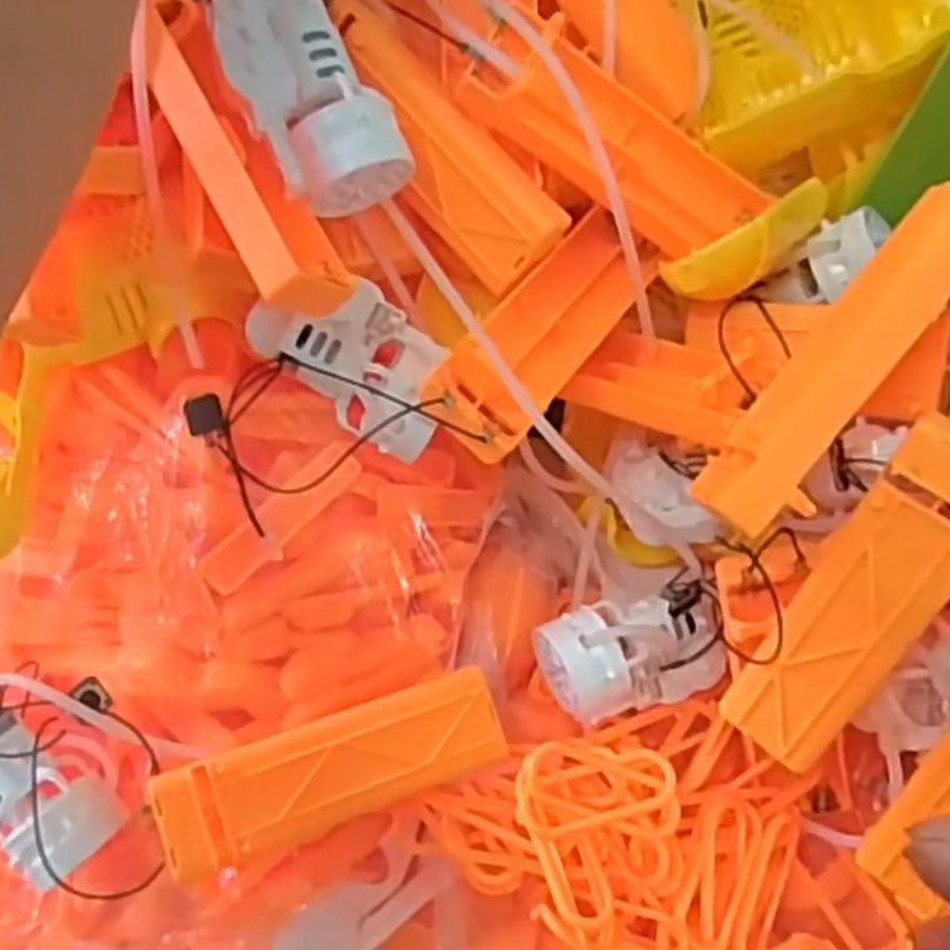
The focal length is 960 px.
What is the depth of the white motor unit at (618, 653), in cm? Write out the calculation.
Endpoints: (541, 675), (718, 626)
Physical size ≈ 6.5 cm
Size in pixels = √((718 − 541)² + (675 − 626)²) = 184 px
Distance from the camera = focal length × physical size / size in pixels = 960 × 6.5 / 184 = 33.9 cm
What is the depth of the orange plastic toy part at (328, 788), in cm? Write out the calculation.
Endpoints: (160, 837), (500, 719)
Physical size ≈ 11.3 cm
Size in pixels = √((500 − 160)² + (837 − 719)²) = 360 px
Distance from the camera = focal length × physical size / size in pixels = 960 × 11.3 / 360 = 30.1 cm
